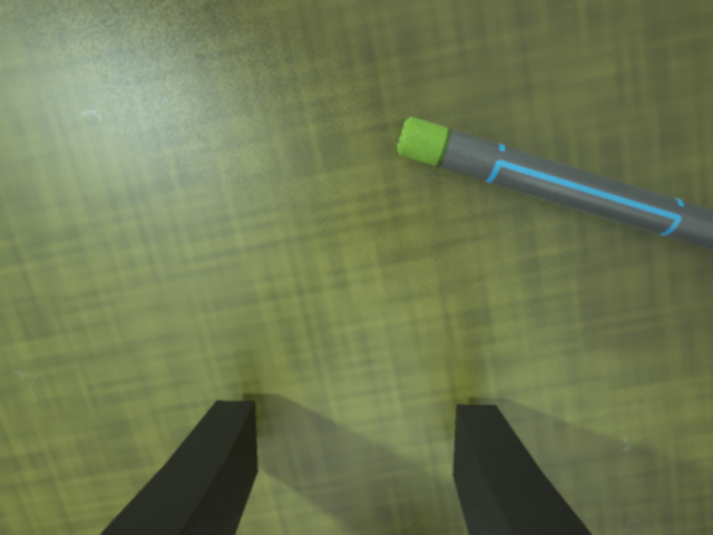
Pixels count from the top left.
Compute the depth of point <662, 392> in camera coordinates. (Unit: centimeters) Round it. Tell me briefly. Looks like 12 cm.
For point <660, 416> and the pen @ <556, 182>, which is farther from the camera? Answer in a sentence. I'd go with point <660, 416>.
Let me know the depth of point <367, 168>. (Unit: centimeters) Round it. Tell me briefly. Somewhere near 11 cm.
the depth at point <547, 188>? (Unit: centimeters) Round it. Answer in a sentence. It's about 11 cm away.
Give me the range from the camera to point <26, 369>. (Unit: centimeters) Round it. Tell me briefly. 13 cm or so.
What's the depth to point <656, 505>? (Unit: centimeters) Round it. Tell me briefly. Maybe 13 cm.
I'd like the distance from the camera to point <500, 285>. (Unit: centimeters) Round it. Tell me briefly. Around 12 cm.
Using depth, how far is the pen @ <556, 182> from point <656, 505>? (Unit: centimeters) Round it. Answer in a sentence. They're about 10 cm apart.
